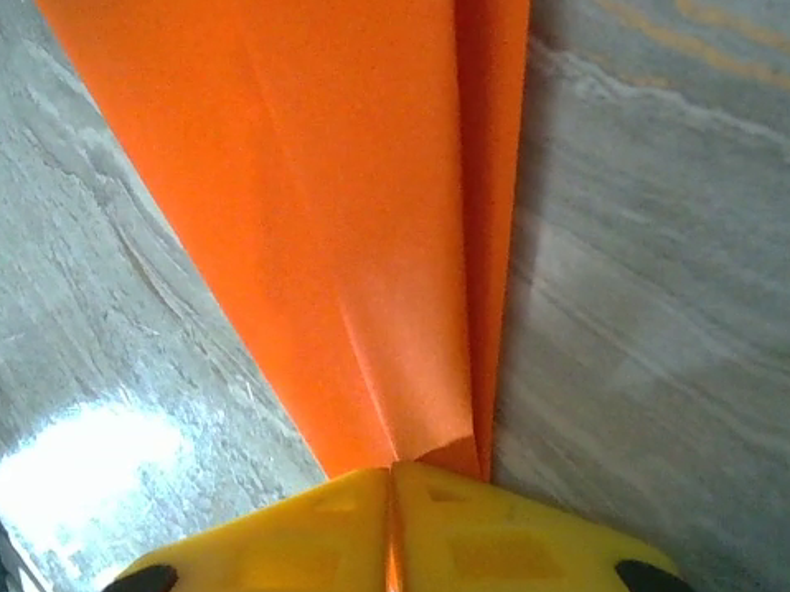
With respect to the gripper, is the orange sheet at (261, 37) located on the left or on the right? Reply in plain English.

I'd say left.

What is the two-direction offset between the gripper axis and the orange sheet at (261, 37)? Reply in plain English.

Move the gripper 1.7 cm to the left and 6.2 cm up.

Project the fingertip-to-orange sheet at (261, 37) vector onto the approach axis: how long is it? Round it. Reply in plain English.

About 1 centimetre, forward only.

